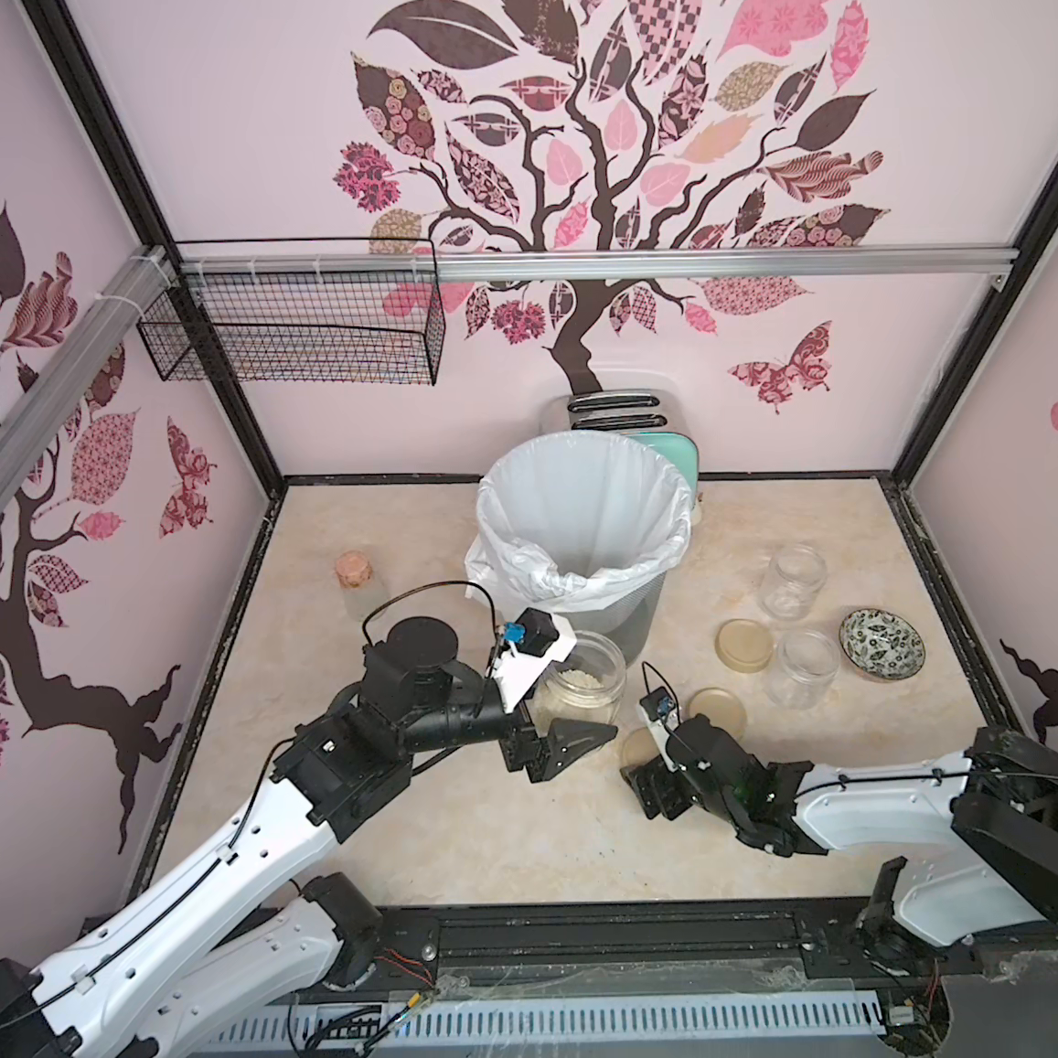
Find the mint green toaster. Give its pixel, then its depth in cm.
(656, 419), 107.6 cm
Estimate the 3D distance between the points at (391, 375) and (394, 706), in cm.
52.3
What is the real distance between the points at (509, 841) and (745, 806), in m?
0.316
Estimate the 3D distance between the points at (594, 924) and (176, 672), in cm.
68.3
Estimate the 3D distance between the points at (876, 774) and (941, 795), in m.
0.076
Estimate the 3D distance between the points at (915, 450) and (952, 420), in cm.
8.5
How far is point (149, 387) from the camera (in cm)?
84.8
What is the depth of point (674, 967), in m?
0.744
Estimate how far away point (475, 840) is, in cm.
83.5
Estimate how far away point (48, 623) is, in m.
0.728
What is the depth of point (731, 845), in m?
0.832
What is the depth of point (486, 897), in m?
0.794
